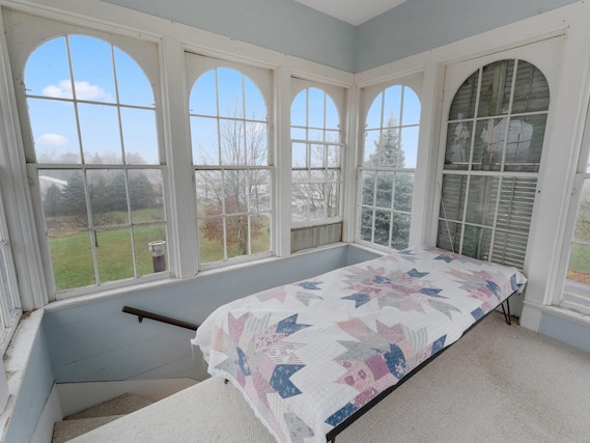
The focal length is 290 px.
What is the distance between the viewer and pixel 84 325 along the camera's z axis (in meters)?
2.00

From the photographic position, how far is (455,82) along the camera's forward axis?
2310mm

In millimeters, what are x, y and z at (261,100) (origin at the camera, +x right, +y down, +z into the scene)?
(-292, -1085, 2582)

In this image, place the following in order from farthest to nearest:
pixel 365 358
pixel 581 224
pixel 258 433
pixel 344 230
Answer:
pixel 344 230 → pixel 581 224 → pixel 258 433 → pixel 365 358

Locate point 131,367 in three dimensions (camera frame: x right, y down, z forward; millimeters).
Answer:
(-1210, 1084, 2182)

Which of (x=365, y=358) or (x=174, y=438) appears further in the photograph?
(x=174, y=438)

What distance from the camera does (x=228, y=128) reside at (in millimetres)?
2448

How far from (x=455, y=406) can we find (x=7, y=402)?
2.00 m

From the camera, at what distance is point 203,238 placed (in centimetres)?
246

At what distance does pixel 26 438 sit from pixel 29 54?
202 centimetres

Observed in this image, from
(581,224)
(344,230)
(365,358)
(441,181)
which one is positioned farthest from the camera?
(344,230)

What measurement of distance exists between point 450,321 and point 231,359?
43.2 inches

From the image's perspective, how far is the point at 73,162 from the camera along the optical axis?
75.6 inches

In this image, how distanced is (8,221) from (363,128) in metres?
2.96

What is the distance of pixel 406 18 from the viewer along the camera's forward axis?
248cm

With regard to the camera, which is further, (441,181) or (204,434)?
(441,181)

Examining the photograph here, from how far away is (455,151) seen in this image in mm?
2392

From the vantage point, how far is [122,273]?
2.18 m

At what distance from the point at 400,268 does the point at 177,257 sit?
5.63 feet

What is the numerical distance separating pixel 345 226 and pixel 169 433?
2.49 meters

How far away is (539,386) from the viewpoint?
1521 millimetres

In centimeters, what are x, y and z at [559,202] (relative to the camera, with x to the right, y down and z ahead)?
(174, -12, 181)

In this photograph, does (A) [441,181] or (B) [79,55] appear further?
(A) [441,181]
